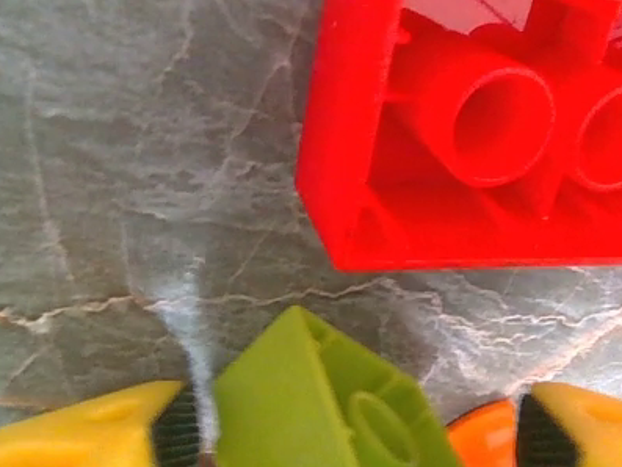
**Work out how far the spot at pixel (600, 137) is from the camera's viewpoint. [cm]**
Depth: 6.9 centimetres.

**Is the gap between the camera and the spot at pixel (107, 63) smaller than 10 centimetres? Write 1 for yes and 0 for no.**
1

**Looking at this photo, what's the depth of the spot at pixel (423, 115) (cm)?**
That's 6.1 centimetres.

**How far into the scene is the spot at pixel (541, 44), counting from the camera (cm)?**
The depth is 7.2 centimetres.

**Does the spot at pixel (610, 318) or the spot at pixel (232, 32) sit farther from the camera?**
The spot at pixel (610, 318) sits farther back.

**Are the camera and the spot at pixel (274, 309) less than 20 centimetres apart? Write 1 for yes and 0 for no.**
1

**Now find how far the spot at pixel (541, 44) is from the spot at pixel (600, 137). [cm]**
About 1.4 centimetres apart.

